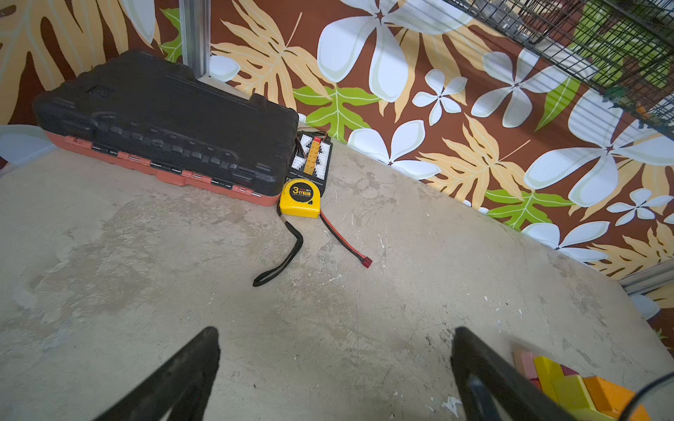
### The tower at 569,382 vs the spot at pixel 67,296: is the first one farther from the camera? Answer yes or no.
Yes

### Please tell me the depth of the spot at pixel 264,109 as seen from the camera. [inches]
15.1

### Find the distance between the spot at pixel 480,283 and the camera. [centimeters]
40.9

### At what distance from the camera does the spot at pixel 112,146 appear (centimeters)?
26.6

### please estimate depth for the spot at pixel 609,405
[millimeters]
238

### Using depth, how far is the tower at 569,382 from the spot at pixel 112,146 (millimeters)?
574

